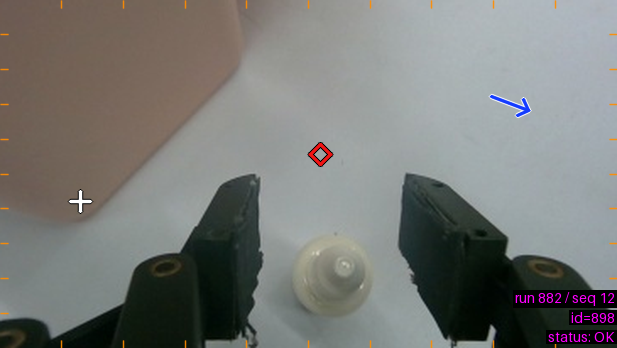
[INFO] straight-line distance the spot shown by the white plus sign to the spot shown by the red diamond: 12.5 cm.
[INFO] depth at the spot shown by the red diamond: 20.8 cm.
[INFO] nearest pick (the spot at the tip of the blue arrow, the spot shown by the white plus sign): The spot shown by the white plus sign.
